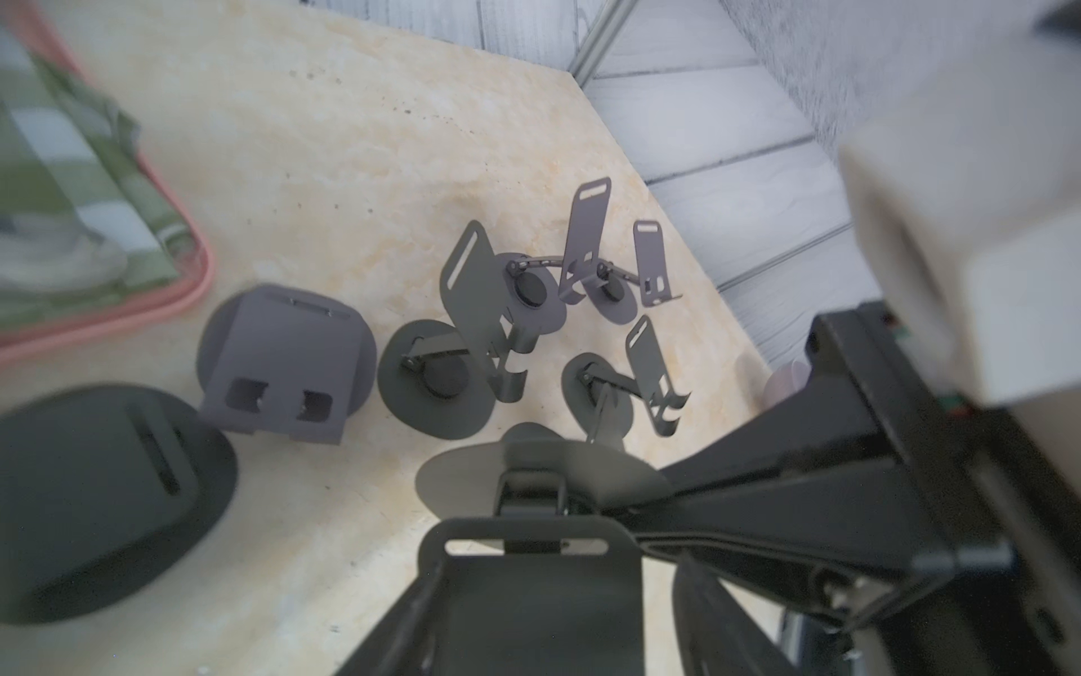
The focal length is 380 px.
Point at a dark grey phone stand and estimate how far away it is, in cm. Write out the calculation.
Position in the image: (287, 346)
Edge pixels: (276, 432), (297, 289)
Span in the image = √((297 − 276)² + (432 − 289)²) = 145 px
Actual span ≈ 7.6 cm
Depth = focal length × actual span / span in the image = 380 × 7.6 / 145 = 19.9 cm
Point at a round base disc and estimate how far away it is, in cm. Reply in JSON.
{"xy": [448, 418], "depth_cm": 25.3}
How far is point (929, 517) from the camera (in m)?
0.07
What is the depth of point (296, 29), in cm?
32.2
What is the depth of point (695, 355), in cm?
49.9
